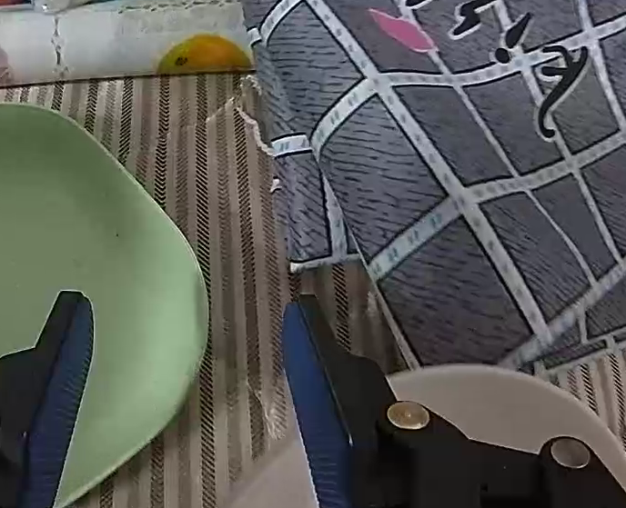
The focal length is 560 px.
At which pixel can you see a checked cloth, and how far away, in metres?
(523, 111), 0.193 metres

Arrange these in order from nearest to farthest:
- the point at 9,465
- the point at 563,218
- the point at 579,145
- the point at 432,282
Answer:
the point at 9,465 → the point at 432,282 → the point at 563,218 → the point at 579,145

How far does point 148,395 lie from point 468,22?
0.170 m

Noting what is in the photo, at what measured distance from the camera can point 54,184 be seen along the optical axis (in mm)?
184

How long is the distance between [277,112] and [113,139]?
0.072 m

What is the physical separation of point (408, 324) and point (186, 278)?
6.6 centimetres

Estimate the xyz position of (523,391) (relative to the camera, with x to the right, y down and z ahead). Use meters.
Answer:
(0.054, 0.036, 0.133)

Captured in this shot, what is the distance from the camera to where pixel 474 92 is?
185 millimetres

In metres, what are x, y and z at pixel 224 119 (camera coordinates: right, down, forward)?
(-0.036, -0.055, 0.223)

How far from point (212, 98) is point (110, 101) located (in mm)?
44

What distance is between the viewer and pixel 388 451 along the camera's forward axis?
0.082m

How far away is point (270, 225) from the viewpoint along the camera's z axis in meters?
0.208

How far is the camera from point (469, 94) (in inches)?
7.21

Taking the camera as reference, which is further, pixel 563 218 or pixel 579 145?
pixel 579 145

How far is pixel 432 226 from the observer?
148 millimetres

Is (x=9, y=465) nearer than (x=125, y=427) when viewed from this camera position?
Yes

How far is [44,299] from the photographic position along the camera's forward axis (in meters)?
0.179

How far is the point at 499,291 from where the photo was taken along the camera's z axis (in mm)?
138
